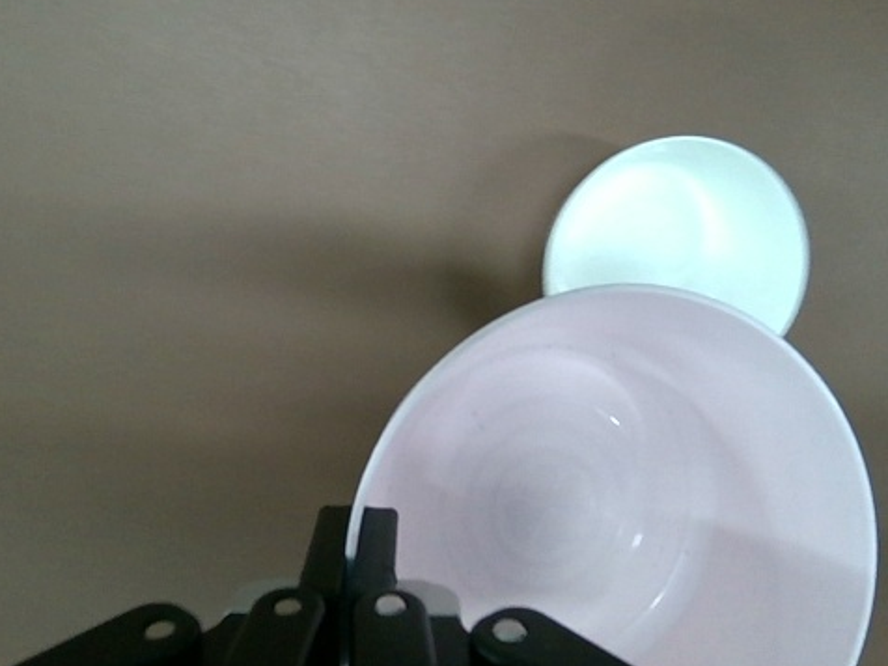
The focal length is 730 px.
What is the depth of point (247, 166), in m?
0.34
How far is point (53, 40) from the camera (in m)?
0.33
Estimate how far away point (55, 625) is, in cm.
38.1
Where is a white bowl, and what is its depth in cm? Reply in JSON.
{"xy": [691, 213], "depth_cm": 35.3}
